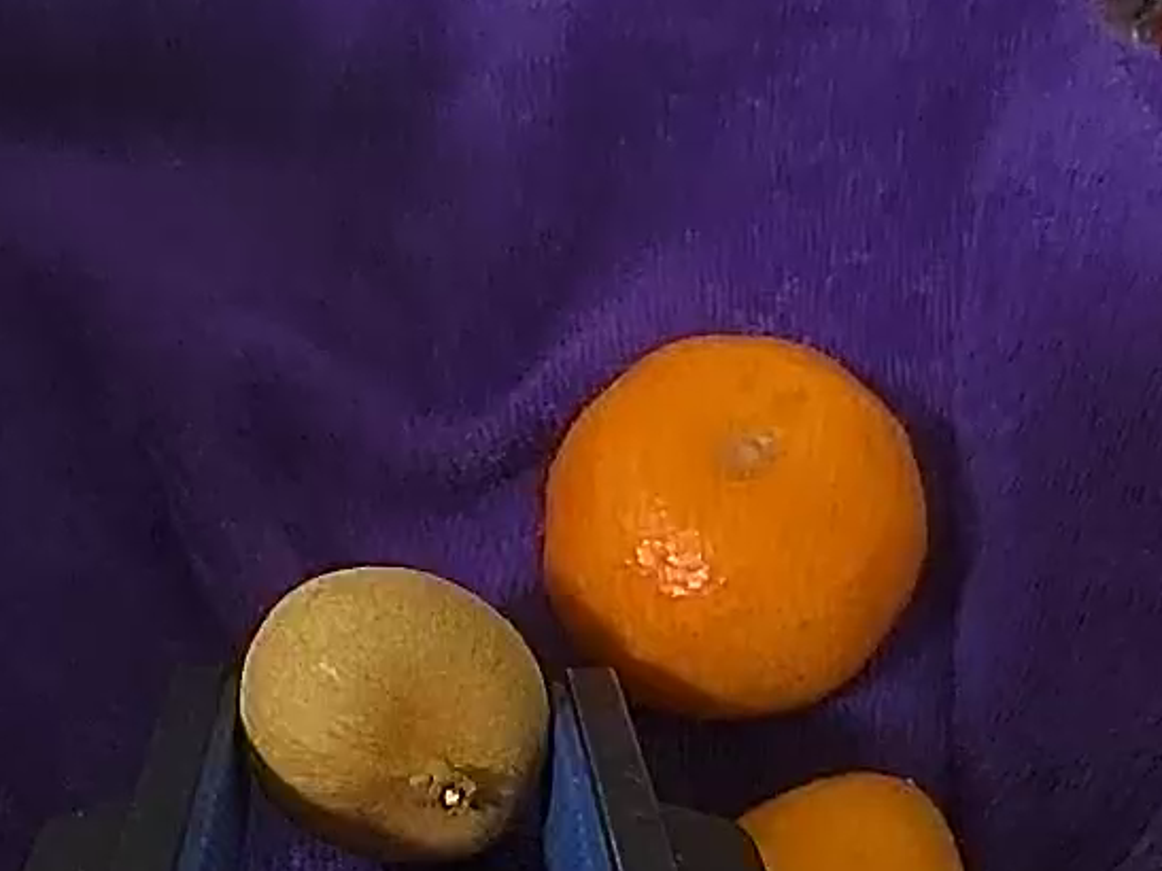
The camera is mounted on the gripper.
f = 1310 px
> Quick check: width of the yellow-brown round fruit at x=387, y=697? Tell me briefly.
The estimated width of the yellow-brown round fruit at x=387, y=697 is 0.027 m.
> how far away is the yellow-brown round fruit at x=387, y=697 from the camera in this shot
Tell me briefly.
From the lens, the yellow-brown round fruit at x=387, y=697 is about 0.106 m away.
